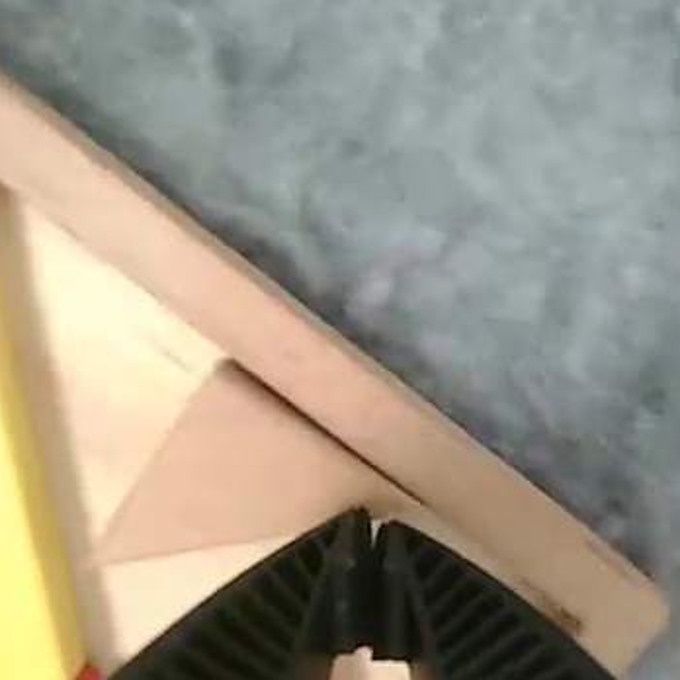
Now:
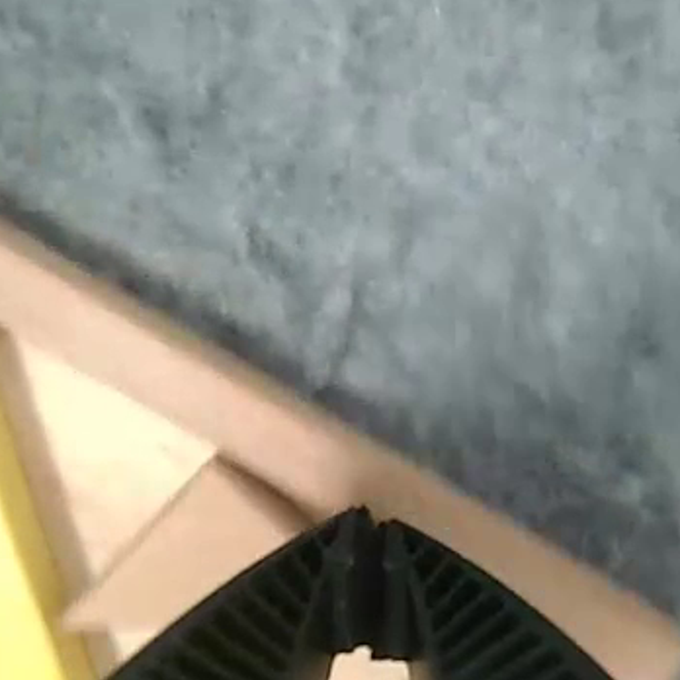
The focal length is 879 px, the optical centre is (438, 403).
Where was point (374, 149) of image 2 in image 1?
[437, 142]
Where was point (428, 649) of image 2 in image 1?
on the gripper
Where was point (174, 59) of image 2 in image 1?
[259, 5]
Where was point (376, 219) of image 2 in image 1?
[423, 211]
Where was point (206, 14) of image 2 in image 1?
out of view
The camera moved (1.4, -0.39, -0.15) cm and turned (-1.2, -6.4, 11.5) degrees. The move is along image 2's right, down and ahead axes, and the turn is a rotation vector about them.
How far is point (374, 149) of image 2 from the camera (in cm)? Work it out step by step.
Match in image 1: (437, 142)
Lens distortion: small
Corrected for the turn = (437, 142) rotated by (1.2, 6.4, -11.5) degrees = (481, 117)
Parallax in x = 481 - 374 = 107 px
Pixels from centre = 481 - 438 = 43 px
Depth = (focal length × move right - pixels from centre × move ahead) / parallax = (879 × 1.4 - 43 × (-0.15)) / 107 = (1230.6 - (-6.45)) / 107 = 1237.05 / 107 = 11.6 cm
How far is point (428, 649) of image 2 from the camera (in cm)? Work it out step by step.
Match in image 1: it moves with the camera, so can't triangulate
Estimated depth ≈ 9.9 cm
